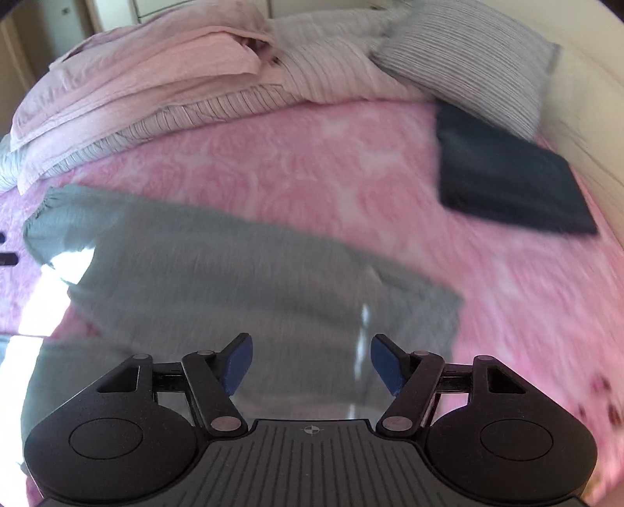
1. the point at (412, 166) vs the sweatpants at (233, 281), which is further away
the point at (412, 166)
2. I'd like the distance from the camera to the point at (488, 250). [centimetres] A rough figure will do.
It's 37 centimetres away.
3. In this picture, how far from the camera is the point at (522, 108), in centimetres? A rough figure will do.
Maybe 46 centimetres.
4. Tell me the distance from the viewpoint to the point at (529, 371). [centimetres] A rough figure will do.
The point at (529, 371) sits about 27 centimetres away.
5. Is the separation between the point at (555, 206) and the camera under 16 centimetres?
nope
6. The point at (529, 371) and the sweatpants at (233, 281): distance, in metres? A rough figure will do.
Close to 0.39 metres.
